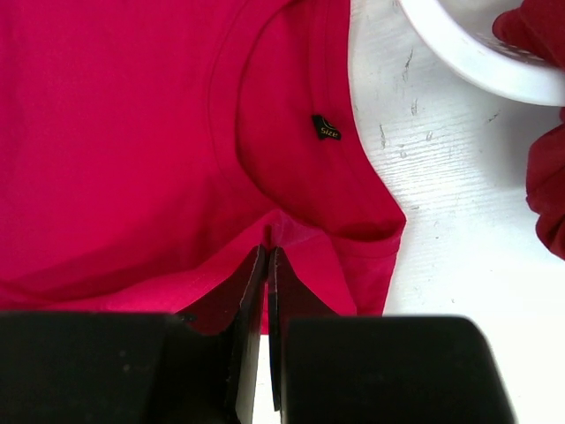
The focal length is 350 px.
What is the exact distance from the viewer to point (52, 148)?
10.47 inches

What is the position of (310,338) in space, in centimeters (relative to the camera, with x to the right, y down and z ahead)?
(0.3, 1.1, 3.2)

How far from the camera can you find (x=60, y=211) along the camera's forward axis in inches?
11.45

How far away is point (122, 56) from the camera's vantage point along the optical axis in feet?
0.739

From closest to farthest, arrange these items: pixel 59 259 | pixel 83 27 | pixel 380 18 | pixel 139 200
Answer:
pixel 380 18 → pixel 83 27 → pixel 139 200 → pixel 59 259

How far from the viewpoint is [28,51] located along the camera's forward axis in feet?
0.771

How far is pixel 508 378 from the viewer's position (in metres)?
0.283

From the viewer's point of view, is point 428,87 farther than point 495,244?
No

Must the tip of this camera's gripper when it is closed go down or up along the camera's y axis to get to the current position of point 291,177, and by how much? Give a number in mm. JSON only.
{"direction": "up", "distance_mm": 44}

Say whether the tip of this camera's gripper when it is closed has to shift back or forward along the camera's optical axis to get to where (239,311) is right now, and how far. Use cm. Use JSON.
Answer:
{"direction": "back", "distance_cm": 6.9}

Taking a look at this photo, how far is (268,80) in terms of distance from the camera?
0.702 ft

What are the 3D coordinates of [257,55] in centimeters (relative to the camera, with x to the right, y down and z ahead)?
(-1.5, -9.8, 20.9)

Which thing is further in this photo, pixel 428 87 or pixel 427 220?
pixel 427 220

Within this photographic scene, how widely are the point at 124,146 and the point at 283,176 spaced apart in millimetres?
120

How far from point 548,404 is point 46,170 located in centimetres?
45.8

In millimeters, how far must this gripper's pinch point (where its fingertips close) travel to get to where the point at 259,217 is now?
111

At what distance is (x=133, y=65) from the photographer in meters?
0.227

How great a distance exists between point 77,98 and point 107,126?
27 millimetres

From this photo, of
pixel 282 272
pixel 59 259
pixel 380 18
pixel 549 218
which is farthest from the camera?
pixel 59 259

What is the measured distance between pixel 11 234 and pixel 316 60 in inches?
12.16

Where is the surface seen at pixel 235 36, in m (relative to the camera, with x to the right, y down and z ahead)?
(-0.028, -0.108, 0.206)

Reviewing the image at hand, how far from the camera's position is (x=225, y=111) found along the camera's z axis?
0.228m

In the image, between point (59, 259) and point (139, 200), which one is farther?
point (59, 259)

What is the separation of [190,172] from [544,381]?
32.8 cm

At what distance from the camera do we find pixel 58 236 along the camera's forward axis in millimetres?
303

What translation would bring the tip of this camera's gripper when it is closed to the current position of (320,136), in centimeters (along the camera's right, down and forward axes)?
(3.1, -6.8, 7.0)
